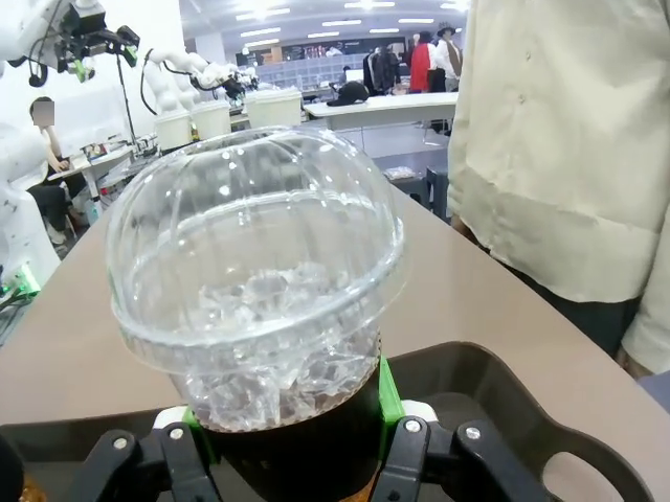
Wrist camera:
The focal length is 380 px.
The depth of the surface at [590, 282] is 38 cm.
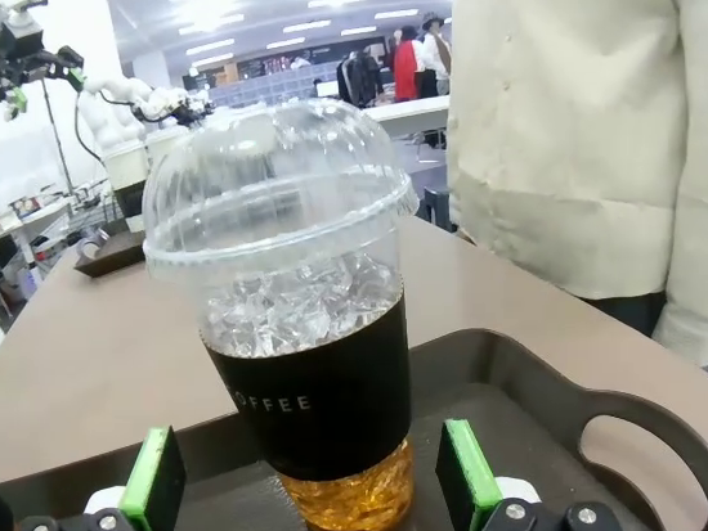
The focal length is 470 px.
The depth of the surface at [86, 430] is 30 cm.
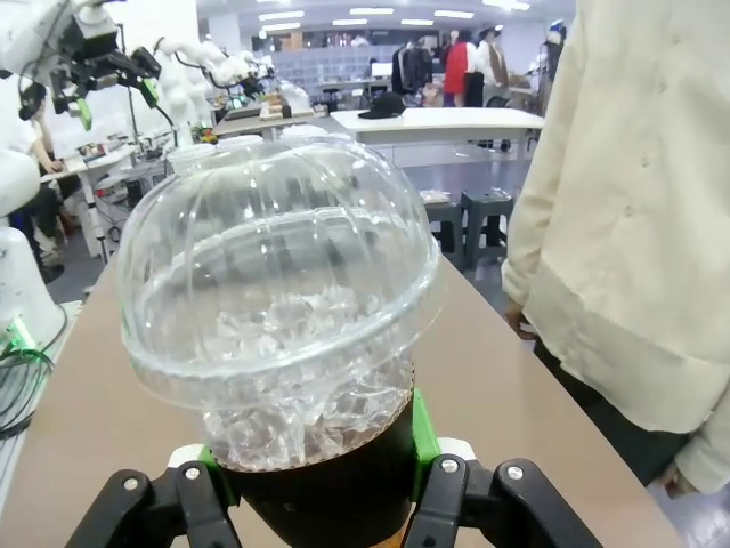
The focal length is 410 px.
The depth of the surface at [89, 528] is 7 cm.
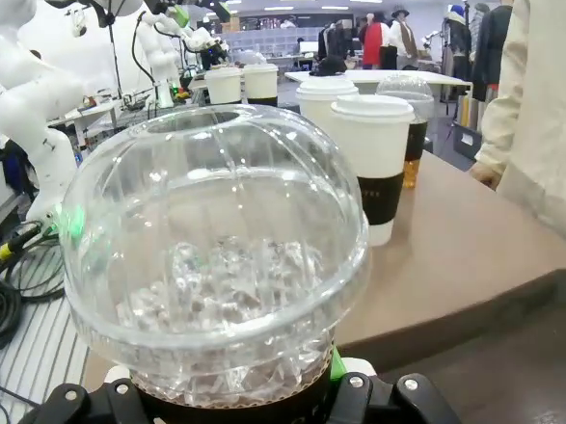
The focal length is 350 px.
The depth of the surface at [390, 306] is 31 cm.
